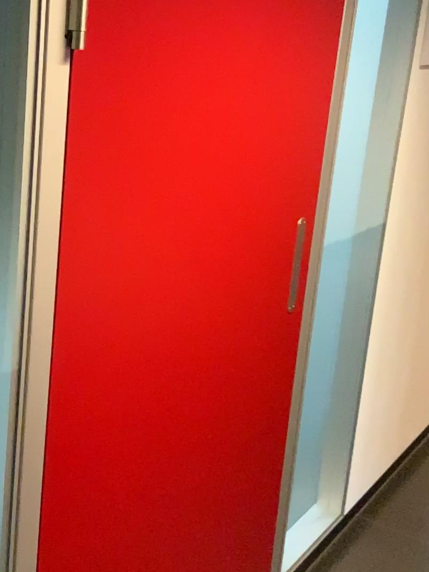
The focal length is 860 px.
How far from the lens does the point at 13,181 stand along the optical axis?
46.1 inches

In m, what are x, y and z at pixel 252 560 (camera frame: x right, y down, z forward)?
(0.09, 0.69, 2.24)

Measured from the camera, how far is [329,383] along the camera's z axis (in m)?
2.64

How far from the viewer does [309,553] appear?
2.70m

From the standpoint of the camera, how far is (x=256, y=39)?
1.62 m

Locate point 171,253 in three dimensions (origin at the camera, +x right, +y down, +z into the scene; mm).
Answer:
(-77, -58, 1544)

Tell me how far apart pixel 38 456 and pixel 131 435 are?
279mm

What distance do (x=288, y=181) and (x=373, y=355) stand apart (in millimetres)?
983

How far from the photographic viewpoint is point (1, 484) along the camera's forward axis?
1.30m

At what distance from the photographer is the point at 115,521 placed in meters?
1.60

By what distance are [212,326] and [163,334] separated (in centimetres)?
18

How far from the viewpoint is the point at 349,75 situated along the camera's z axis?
227cm

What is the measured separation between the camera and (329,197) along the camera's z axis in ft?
7.32

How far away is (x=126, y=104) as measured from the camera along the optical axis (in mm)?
1315

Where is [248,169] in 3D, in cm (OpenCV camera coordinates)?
(7, -23, 172)
